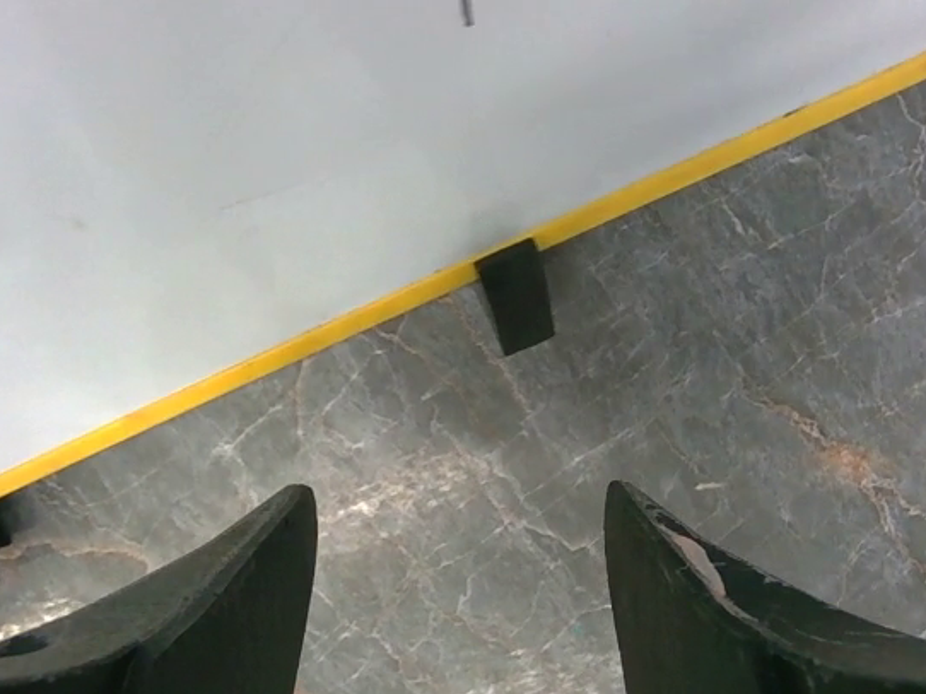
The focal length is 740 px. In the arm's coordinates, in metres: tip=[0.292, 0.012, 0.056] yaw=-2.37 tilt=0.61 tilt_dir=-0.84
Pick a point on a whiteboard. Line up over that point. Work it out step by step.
Whiteboard: at (69, 195)
Spot straight below the gripper: (452, 438)
Offset right in the image ≈ -0.061 m
Offset up in the image ≈ 0.061 m
Image right, in the arm's axes = (cos(yaw), sin(yaw)) = (cos(-2.37), sin(-2.37)) = (-0.717, -0.697)
Image up, in the arm's axes = (-sin(yaw), cos(yaw)) = (0.697, -0.717)
Move = offset right × image right + offset up × image up = -0.061 × (-0.717, -0.697) + 0.061 × (0.697, -0.717) = (0.086, -0.001) m
New position = tip + move = (0.292, 0.012) + (0.086, -0.001) = (0.378, 0.011) m
Distance to move = √(0.086² + (-0.001)²) = 0.086 m
Lined up to begin with (within 0.02 m)? 0.086 ≥ 0.02, so no
